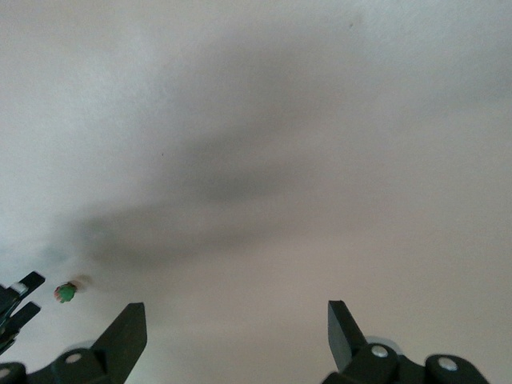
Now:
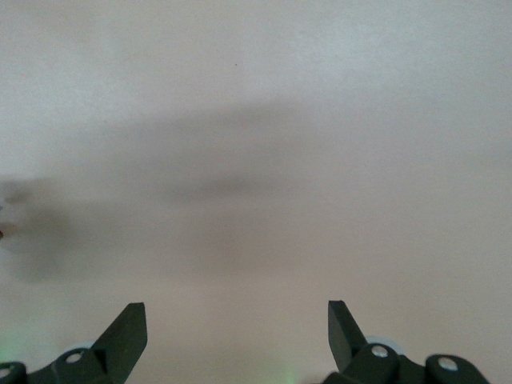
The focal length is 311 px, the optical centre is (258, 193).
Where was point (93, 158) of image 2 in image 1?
[162, 206]
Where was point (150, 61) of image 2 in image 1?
[211, 63]
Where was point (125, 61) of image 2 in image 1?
[175, 72]
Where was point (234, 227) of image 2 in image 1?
[365, 268]
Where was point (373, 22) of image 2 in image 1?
out of view
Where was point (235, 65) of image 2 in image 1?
[349, 37]
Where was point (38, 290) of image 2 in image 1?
hidden
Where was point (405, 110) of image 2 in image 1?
out of view
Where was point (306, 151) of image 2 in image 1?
[481, 152]
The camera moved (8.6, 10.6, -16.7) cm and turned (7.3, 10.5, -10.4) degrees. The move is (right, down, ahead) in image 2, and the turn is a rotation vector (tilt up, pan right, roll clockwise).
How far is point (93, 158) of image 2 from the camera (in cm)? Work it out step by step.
Match in image 1: (162, 206)
Lens distortion: small
Corrected for the turn = (162, 206) rotated by (-7.3, -10.5, 10.4) degrees = (89, 224)
Parallax in y = 224 - 158 = 66 px
Pixels from centre = 224 - 193 = 31 px
Depth = (focal length × move down - pixels from centre × move ahead) / parallax = (311 × 10.6 - 31 × (-16.7)) / 66 = (3296.6 - (-517.7)) / 66 = 3814.3 / 66 = 57.8 cm
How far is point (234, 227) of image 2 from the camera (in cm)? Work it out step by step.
Match in image 1: (365, 268)
Lens distortion: small
Corrected for the turn = (365, 268) rotated by (-7.3, -10.5, 10.4) degrees = (289, 321)
Parallax in y = 321 - 227 = 94 px
Pixels from centre = 321 - 193 = 128 px
Depth = (focal length × move down - pixels from centre × move ahead) / parallax = (311 × 10.6 - 128 × (-16.7)) / 94 = (3296.6 - (-2137.6)) / 94 = 5434.2 / 94 = 57.8 cm
